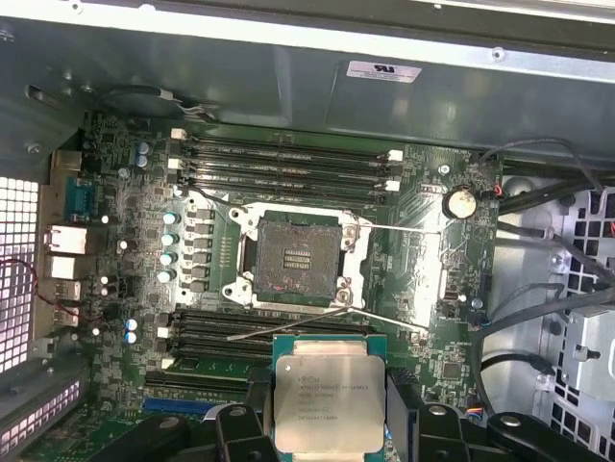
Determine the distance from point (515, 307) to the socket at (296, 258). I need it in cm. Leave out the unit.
17.7
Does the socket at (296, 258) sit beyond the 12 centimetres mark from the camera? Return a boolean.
True
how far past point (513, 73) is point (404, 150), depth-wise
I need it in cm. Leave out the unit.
14.6
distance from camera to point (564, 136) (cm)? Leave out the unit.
22.6
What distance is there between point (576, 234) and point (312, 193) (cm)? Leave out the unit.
20.2
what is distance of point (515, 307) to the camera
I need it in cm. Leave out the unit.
29.5
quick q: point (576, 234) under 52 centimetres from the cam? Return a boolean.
True
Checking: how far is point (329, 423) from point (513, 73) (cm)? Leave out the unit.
14.3
